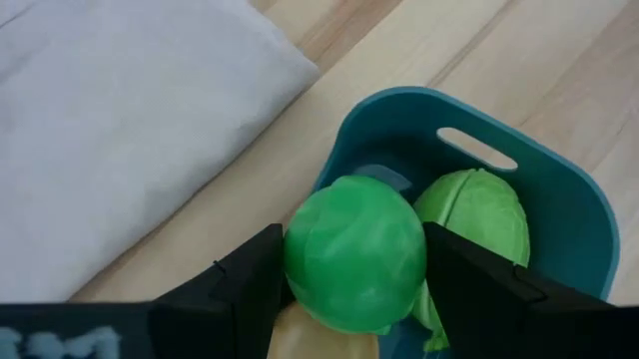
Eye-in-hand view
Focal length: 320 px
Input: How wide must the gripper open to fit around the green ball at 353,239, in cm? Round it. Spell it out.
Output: Four centimetres
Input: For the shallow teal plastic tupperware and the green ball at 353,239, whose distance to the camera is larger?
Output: The shallow teal plastic tupperware
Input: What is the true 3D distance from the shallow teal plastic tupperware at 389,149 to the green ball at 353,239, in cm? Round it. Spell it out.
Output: Eight centimetres
